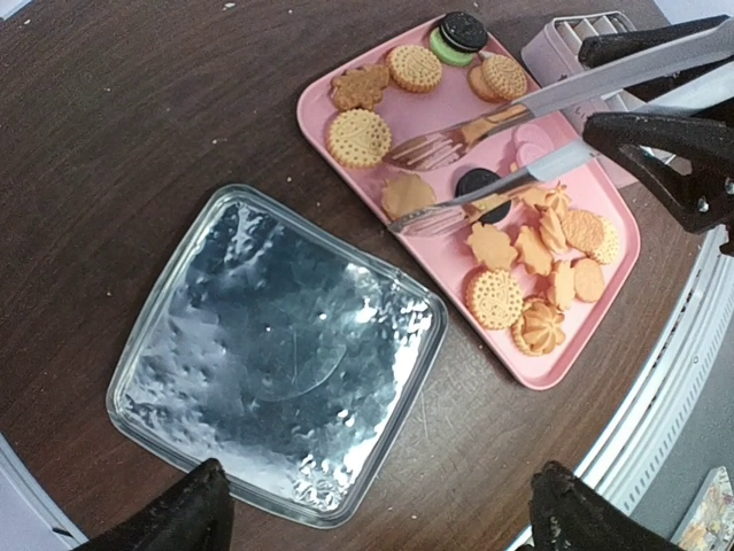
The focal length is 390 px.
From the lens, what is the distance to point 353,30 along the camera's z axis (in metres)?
0.29

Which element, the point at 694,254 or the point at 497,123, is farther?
the point at 694,254

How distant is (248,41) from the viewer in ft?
0.89

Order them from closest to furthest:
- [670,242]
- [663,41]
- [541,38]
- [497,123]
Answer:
[663,41], [497,123], [541,38], [670,242]

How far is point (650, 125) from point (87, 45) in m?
0.40

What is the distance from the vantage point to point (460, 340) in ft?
0.92

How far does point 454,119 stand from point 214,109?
0.19 m

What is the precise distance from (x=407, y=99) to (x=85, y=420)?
34.4 cm

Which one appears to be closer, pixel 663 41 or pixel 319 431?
pixel 663 41

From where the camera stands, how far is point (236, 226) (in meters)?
0.25

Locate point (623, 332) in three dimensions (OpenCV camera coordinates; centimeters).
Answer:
(25.6, 5.6, 32.7)

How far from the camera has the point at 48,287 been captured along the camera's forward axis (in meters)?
0.21

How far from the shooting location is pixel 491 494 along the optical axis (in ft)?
0.89

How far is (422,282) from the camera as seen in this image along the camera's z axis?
0.28m

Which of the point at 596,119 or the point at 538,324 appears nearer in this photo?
the point at 596,119

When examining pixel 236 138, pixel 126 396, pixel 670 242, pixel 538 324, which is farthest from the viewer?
pixel 670 242

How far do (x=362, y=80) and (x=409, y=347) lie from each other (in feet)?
0.67

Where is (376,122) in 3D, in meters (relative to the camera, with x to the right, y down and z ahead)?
(0.006, -0.114, 0.273)

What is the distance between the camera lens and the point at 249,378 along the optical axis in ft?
0.79

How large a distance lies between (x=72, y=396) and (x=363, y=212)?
0.25 m

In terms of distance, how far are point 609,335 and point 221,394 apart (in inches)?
13.48

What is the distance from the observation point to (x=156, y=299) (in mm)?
229

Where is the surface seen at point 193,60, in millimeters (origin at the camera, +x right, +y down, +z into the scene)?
(-140, -173, 258)
